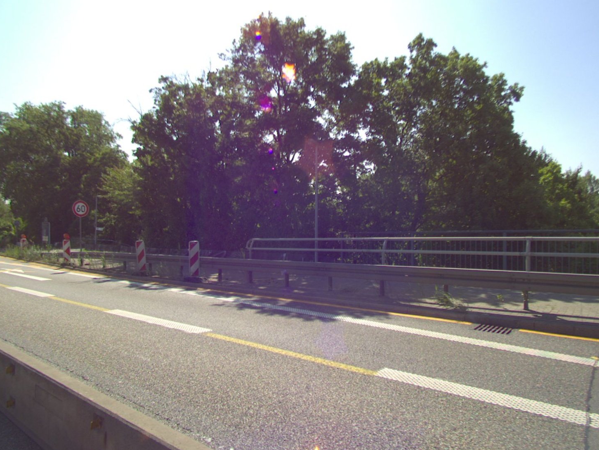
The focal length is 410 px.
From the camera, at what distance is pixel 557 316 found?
22.1ft

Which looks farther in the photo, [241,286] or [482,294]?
[241,286]

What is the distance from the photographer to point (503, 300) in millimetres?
8099

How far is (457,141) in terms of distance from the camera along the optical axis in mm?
12853

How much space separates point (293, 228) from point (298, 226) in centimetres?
21

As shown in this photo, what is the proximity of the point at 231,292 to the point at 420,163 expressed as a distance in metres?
7.20

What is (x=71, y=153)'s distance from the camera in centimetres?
5224

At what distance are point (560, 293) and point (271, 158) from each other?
37.8 feet

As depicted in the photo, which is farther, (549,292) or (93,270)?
(93,270)

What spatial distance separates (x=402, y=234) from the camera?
14.2m

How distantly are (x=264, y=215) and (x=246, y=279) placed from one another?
17.7 ft

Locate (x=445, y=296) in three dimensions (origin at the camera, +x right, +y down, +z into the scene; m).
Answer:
(2.71, 1.31, 7.84)

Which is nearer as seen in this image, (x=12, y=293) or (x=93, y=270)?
(x=12, y=293)

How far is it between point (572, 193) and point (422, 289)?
979 cm

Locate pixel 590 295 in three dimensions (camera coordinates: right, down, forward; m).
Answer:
(4.27, 1.01, 6.32)

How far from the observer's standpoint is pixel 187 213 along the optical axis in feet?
70.5

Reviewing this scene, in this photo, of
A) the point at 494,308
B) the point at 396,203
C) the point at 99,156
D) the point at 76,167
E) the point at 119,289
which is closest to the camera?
the point at 494,308

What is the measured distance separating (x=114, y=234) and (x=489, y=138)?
34.4m

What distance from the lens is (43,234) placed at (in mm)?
41938

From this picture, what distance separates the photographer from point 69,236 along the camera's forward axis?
41716 mm

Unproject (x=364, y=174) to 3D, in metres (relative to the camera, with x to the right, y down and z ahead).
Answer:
(2.45, -1.87, 15.77)

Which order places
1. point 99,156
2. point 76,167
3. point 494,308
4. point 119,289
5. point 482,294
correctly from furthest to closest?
point 99,156
point 76,167
point 119,289
point 482,294
point 494,308

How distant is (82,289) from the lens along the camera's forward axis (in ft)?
38.3
